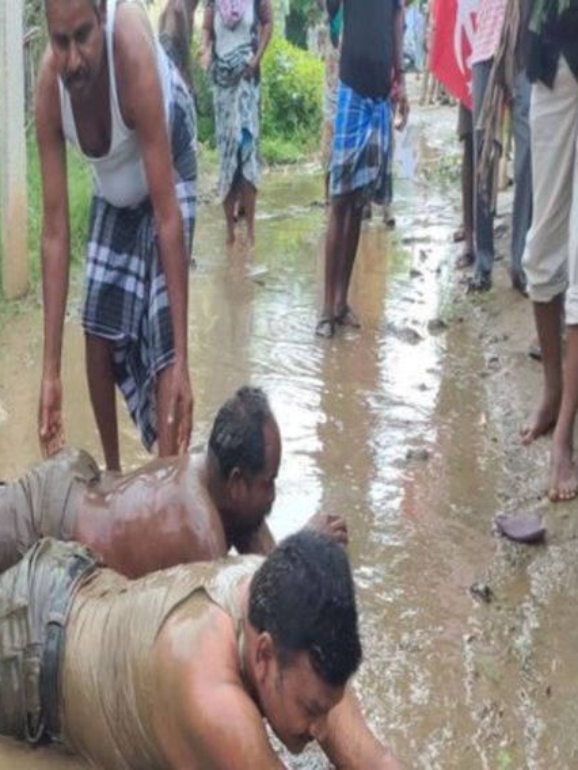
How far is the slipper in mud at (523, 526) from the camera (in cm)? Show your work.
Edge pixels: (496, 527), (546, 527)
True size ≈ 14.5 cm
Apparent size = 546 - 496 = 50 px
Focal length ≈ 1180 px
Depth = focal length · true size / apparent size = 1180 · 14.5 / 50 = 342.2 cm
